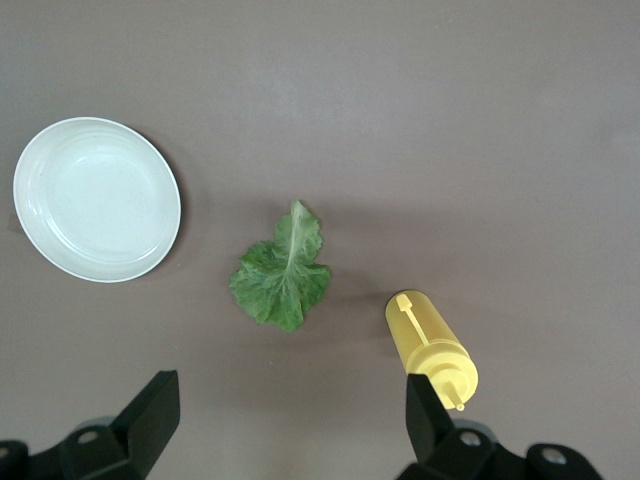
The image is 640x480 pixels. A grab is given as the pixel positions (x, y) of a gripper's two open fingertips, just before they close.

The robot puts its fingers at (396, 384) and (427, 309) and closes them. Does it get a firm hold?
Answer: No

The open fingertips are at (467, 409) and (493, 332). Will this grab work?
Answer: No

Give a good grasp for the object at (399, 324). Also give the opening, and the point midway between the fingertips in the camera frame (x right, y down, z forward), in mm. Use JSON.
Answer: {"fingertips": [[425, 393], [459, 329]], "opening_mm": 74, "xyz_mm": [115, 116, 369]}

